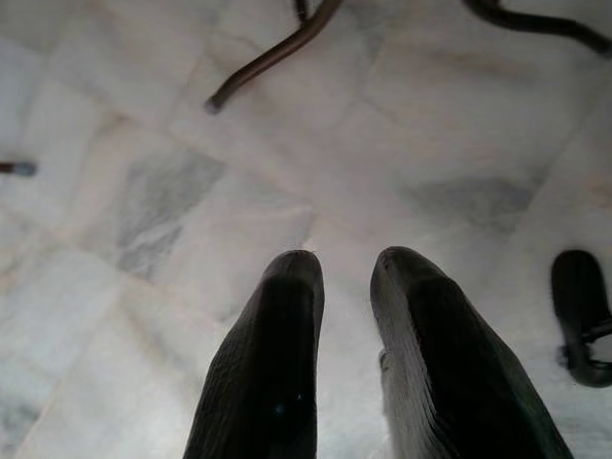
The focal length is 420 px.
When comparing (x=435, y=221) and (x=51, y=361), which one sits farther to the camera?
(x=51, y=361)

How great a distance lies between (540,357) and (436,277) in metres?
0.655

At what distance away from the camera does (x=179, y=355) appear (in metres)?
0.728

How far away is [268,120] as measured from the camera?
74.1 cm

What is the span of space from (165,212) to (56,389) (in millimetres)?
387

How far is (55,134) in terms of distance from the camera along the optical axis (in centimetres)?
84.8

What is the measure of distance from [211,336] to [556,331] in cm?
54.9

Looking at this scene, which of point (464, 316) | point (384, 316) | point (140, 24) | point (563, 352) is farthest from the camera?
point (140, 24)

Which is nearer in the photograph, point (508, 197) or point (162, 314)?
point (508, 197)

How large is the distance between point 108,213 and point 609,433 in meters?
0.898

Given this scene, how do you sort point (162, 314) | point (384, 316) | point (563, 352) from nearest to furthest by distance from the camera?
point (384, 316), point (563, 352), point (162, 314)

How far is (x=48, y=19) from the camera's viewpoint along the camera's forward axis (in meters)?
0.869

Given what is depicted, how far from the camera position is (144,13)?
844 millimetres

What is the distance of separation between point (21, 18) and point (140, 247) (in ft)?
1.835

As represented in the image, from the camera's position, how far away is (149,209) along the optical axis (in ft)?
2.531

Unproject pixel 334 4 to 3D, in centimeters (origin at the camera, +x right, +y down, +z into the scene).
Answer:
(3.5, -27.2, 50.8)

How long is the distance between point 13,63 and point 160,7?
0.329 metres

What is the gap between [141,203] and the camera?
2.553ft

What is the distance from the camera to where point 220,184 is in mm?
743

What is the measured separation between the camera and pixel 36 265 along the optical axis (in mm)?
817

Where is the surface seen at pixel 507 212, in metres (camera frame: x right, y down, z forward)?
(0.314, -0.026, 0.643)

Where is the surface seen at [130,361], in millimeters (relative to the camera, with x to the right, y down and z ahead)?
(-313, 236, 747)

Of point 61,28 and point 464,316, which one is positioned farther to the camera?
point 61,28
